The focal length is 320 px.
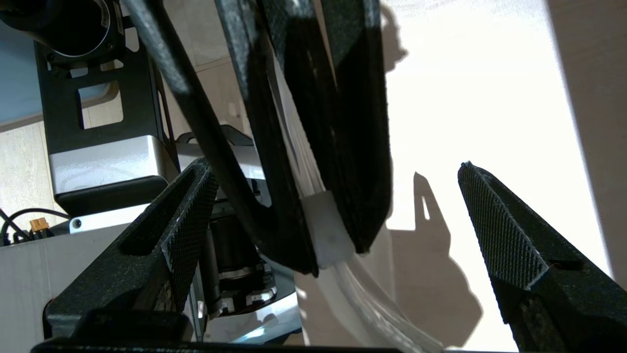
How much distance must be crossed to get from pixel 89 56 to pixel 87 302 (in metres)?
0.482

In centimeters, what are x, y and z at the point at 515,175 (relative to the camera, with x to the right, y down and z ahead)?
(13.3, -0.1, 20.7)

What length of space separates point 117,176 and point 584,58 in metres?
0.488

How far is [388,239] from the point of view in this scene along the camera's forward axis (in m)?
0.216

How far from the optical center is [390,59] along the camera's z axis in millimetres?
229

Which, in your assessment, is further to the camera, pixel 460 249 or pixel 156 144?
pixel 156 144

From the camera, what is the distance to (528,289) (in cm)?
7.3

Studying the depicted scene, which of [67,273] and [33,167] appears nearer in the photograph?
[67,273]

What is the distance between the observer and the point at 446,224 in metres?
0.210

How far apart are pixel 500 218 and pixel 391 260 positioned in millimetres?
135

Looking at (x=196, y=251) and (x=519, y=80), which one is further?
(x=519, y=80)

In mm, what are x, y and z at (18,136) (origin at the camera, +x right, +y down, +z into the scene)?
(-1210, -166, 1279)

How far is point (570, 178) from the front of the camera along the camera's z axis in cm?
20.2

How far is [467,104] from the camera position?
21.8 centimetres

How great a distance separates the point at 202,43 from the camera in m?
1.160

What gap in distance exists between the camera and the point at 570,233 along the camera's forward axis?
0.198m
